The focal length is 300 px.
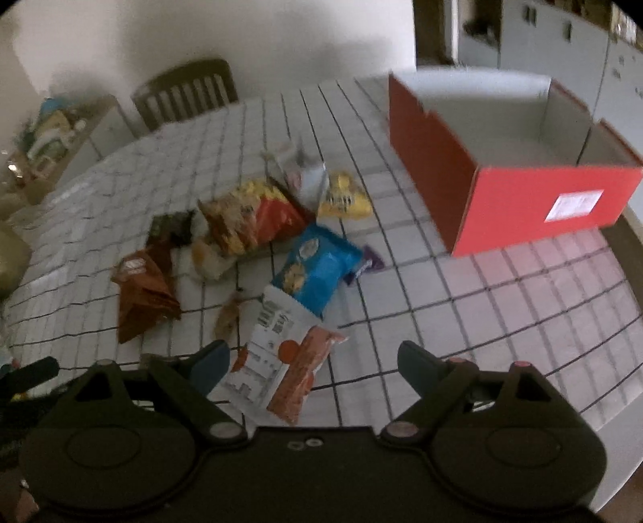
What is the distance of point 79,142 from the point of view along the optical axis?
69.6 cm

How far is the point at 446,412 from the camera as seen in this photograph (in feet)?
0.202

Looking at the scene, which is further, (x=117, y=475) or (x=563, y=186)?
(x=563, y=186)

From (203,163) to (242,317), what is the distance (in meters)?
0.288

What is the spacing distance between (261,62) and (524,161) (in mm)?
1055

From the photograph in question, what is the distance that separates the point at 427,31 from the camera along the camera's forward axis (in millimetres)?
2034

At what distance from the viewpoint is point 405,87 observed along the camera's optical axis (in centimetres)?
25.9

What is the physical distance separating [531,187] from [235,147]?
409mm

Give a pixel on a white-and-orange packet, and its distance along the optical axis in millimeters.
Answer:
(281, 366), 205 millimeters

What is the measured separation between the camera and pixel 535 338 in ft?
0.668

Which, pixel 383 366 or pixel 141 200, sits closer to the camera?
pixel 383 366

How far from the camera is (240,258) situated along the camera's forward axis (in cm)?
30.5

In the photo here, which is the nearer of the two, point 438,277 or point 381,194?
point 438,277

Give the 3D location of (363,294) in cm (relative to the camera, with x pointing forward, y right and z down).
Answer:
(25.8, 4.2, 1.8)

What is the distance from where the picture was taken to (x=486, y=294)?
0.774 ft

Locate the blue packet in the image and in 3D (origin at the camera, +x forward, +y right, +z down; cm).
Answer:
[318,266], at (23.8, 0.2, -0.6)

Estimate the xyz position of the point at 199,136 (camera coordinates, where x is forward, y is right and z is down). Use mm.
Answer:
(486, -215, -257)

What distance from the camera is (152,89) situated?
888 mm

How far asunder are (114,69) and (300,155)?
113.4cm
